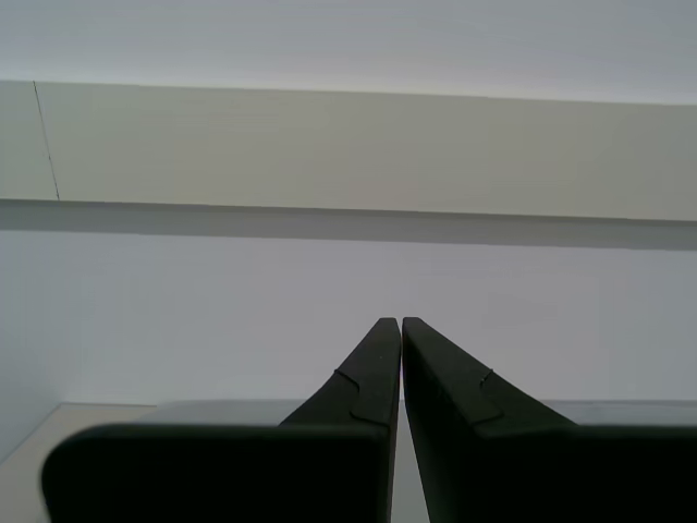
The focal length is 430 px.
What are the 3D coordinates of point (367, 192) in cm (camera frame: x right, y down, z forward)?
(1.1, -7.8, 45.8)

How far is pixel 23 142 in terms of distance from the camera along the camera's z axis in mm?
436

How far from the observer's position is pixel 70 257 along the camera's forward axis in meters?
0.521

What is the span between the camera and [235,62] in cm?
43.2

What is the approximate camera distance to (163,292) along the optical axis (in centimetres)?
54.0

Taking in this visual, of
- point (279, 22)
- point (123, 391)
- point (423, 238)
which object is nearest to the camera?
point (279, 22)

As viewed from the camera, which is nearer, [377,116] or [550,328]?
[377,116]

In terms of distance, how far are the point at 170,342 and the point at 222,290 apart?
0.109 metres

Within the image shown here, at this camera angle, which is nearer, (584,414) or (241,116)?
(241,116)

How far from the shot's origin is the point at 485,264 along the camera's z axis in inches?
20.81

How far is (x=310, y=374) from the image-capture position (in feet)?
1.906

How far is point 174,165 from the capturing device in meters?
0.446

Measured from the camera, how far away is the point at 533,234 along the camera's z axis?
0.516 meters

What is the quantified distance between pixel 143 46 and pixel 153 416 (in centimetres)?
45.0

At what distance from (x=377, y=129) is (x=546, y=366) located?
39.2cm

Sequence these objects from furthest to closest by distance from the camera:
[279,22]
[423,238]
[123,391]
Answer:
[123,391], [423,238], [279,22]

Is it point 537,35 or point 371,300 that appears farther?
point 371,300

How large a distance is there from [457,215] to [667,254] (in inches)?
10.63

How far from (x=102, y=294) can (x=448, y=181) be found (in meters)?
0.445

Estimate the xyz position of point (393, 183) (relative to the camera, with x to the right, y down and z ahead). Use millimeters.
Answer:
(39, -87, 455)

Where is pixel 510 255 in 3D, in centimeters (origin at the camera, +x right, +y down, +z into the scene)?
(18.8, -1.2, 52.5)

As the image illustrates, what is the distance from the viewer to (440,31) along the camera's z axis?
42.5 centimetres

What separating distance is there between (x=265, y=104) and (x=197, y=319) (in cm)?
28.7
